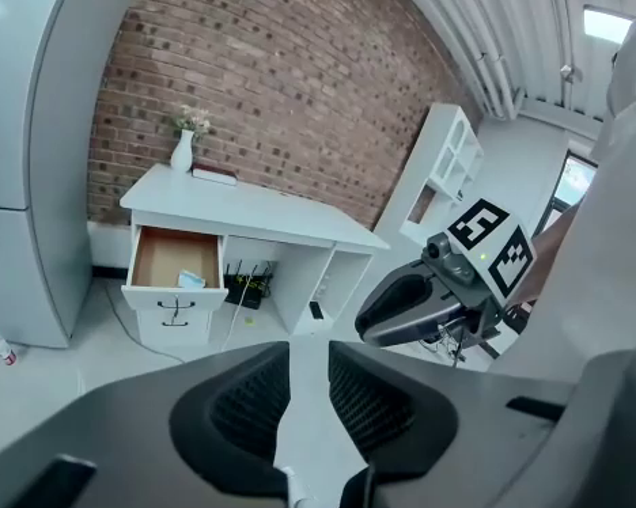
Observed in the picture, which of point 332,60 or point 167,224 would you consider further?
point 332,60

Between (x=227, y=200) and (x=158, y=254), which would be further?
(x=227, y=200)

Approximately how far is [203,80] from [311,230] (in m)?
1.004

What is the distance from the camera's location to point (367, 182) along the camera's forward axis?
1749 mm

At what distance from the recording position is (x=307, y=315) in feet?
4.752

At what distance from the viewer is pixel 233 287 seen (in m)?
1.434

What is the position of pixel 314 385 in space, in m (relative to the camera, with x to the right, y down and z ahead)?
(-0.018, 0.768, 1.098)

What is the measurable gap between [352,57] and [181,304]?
5.667ft

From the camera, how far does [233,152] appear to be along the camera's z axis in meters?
1.099

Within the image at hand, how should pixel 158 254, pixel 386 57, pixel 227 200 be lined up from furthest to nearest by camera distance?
pixel 386 57 → pixel 227 200 → pixel 158 254

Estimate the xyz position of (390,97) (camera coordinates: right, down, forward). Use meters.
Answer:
(0.599, -1.269, 1.359)

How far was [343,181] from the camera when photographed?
1.616 meters

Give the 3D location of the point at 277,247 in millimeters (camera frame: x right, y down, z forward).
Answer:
(-295, -44, 1492)

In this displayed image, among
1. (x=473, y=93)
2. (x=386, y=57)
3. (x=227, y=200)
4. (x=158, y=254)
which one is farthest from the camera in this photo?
(x=473, y=93)

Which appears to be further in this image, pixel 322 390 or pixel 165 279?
pixel 322 390

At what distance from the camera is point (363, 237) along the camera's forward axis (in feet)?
3.990

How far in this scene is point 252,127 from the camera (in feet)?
3.502

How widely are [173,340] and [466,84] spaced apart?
356.0 centimetres

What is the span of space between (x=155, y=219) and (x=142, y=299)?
0.262m

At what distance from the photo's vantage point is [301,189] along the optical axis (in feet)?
4.840

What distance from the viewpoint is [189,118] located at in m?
0.782

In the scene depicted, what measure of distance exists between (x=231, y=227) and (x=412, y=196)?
1609 millimetres

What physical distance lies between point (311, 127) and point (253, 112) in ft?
1.326
